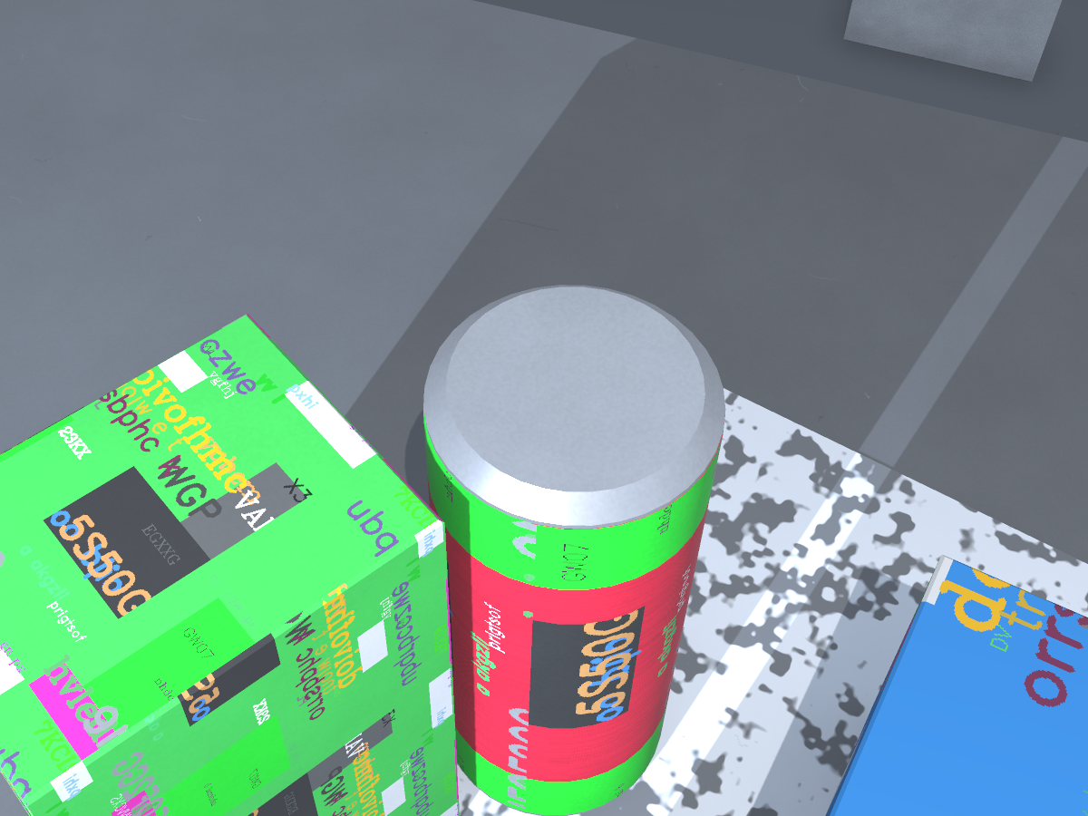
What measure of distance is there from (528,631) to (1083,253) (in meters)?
0.27

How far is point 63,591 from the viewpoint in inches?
9.38

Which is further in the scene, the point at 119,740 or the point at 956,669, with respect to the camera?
the point at 956,669

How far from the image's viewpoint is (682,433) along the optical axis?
0.26 metres

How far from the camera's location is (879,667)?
0.38 meters

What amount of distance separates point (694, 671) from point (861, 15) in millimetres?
1315

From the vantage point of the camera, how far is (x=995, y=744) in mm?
287

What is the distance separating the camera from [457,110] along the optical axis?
0.50 metres

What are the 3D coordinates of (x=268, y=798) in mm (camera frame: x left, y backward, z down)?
(50, -272, 71)

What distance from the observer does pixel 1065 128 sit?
60.19 inches

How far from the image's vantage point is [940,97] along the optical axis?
1552 millimetres

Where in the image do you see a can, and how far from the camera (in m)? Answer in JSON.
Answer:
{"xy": [568, 533], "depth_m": 0.250}

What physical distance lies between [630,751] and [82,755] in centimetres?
14.4

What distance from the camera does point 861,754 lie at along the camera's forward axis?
28.5cm

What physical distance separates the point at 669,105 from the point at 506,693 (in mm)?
260

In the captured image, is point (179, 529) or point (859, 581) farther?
point (859, 581)

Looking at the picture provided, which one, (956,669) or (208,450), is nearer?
(208,450)

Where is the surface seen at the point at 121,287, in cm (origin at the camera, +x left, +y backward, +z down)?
(12.6, -44.9, -3.6)
